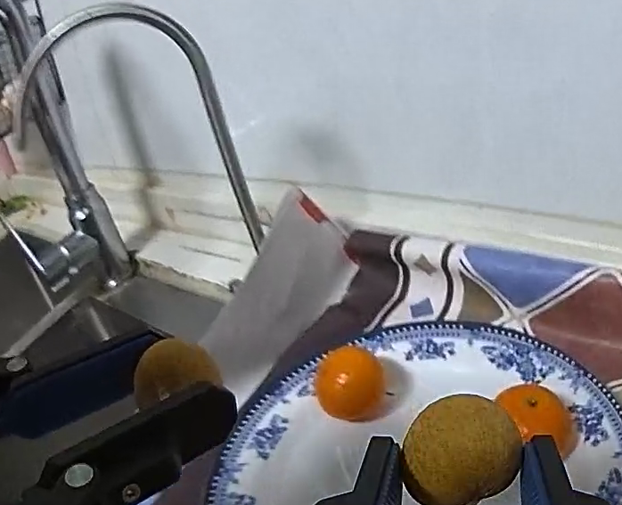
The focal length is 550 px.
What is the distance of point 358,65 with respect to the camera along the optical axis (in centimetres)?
34.8

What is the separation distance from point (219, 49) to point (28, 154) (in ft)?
2.10

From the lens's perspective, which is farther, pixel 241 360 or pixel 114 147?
pixel 114 147

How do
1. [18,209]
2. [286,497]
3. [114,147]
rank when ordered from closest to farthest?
1. [286,497]
2. [114,147]
3. [18,209]

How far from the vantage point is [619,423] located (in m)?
0.23

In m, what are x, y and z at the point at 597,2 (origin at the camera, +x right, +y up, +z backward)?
(0.133, 0.130, -0.227)

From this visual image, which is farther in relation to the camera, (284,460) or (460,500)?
(284,460)

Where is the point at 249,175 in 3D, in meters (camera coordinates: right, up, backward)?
(-0.057, 0.068, -0.489)

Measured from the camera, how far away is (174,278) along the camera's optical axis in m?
0.53

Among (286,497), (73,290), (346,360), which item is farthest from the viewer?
(73,290)

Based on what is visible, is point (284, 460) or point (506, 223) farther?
point (506, 223)

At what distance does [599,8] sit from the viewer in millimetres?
228

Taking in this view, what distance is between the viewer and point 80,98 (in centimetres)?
63.0

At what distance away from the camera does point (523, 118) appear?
291 mm

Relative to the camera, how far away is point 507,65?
0.28m

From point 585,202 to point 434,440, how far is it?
0.782 ft

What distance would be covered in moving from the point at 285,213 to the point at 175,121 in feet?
0.73

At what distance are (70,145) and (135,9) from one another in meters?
0.27

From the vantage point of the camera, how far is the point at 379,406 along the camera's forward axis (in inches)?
11.77

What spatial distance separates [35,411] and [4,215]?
91.2 centimetres

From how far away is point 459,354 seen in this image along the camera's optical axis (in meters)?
0.31

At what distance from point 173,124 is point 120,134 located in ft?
0.39

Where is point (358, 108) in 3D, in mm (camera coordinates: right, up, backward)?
(29, 99, -368)
